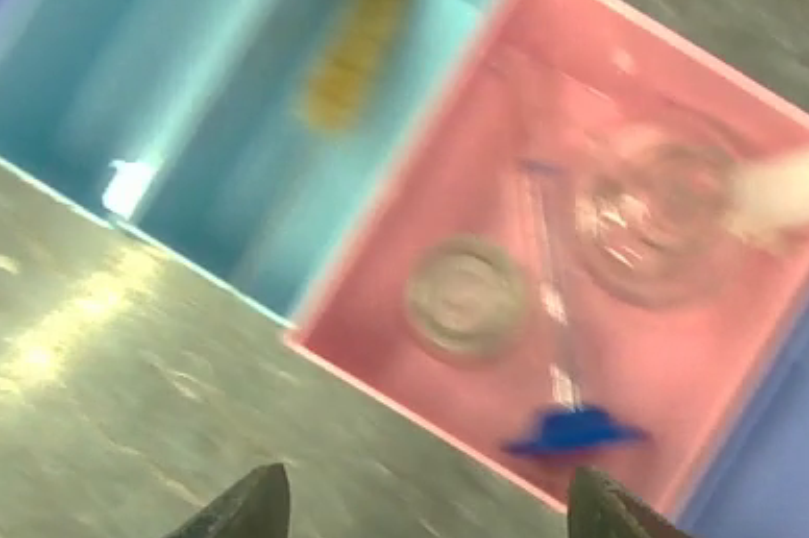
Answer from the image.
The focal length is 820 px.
Input: Is it true that the part of the light blue bin seen at (153, 46) is anywhere but the left half of the image?
Output: no
Input: If the image centre were the origin and the x-axis pointed left, would the pink bin seen at (564, 51)'s x value be negative or positive?
Output: negative
Input: The pink bin seen at (564, 51) should sit in the middle of the final image. Adding canvas is not allowed, only trimming: which side, right or left?
Output: left
Input: Sliding the camera sideways to get the light blue bin seen at (153, 46) out of the shot quickest, which way should it move, right or left?
Output: right
